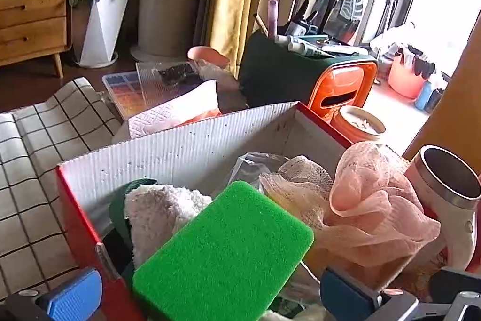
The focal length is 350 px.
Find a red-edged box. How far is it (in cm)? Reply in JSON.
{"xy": [195, 156], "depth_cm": 34.0}
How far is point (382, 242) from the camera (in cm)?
24.3
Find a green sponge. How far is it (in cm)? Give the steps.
Pixel: (213, 279)
Edges: (184, 226), (269, 305)
Size in the image = √((269 − 184)² + (305 − 226)²) = 116 px
True size ≈ 6.6 cm
Distance from the camera = focal length × true size ÷ size in the image = 350 × 6.6 ÷ 116 = 19.9 cm
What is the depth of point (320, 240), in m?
0.257
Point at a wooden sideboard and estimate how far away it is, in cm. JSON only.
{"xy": [20, 20], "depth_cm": 116.5}
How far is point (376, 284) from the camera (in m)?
0.249
